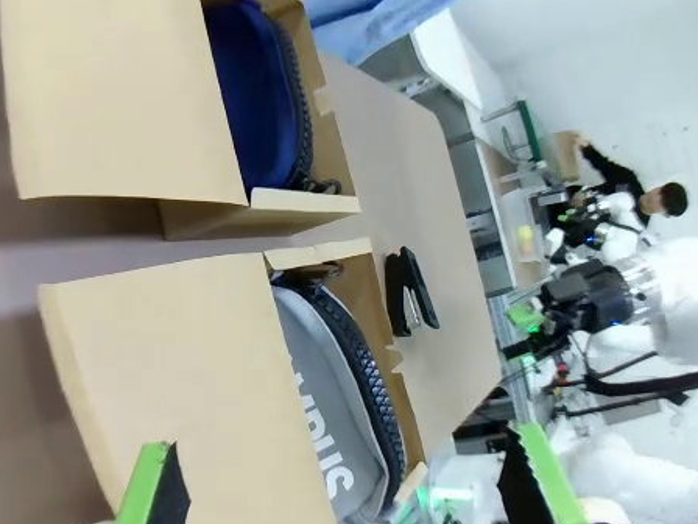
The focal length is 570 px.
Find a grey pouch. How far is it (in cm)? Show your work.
Position in the image: (312, 390)
Opposite edges: (313, 280), (379, 519)
Size in the image = √((379 − 313)² + (519 − 280)²) = 248 px
True size ≈ 19.7 cm
Depth = focal length × true size ÷ size in the image = 570 × 19.7 ÷ 248 = 45.3 cm
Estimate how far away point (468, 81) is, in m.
1.73
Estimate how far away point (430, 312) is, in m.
0.76
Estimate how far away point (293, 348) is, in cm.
41.0
